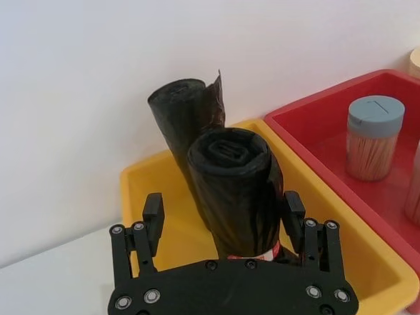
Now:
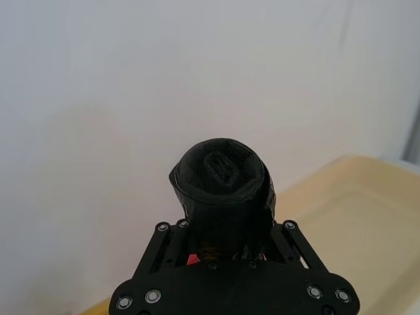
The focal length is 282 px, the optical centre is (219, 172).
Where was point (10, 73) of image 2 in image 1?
out of view
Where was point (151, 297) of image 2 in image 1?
on the gripper
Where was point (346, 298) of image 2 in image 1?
on the gripper
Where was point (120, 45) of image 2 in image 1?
out of view
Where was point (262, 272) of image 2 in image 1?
on the gripper
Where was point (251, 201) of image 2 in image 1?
on the gripper
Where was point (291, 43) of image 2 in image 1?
out of view
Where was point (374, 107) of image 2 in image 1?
out of view
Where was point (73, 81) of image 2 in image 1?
out of view
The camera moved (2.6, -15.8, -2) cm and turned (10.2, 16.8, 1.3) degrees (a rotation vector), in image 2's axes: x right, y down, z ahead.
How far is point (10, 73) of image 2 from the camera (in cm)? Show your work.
In image 1: out of view, so can't triangulate
Estimated depth ~ 20.9 cm
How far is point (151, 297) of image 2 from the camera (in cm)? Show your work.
In image 1: it moves with the camera, so can't triangulate
Estimated depth ~ 10.7 cm
